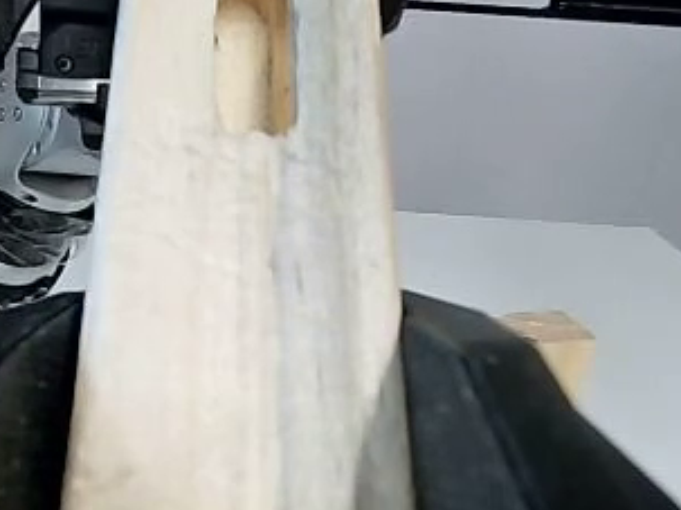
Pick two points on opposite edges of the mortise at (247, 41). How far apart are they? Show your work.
True span ≈ 1.1 cm
Opposite edges: (215, 43), (289, 40)
Apparent span = √((289 − 215)² + (43 − 40)²) = 74 px
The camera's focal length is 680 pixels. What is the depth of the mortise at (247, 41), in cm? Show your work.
Distance from the camera = focal length × true span / apparent span = 680 × 1.1 / 74 = 10.1 cm
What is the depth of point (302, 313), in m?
0.083
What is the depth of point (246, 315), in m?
0.083
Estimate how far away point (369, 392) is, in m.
0.081
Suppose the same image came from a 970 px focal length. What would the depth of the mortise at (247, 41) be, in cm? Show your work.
Distance from the camera = focal length × true span / apparent span = 970 × 1.1 / 74 = 14.4 cm
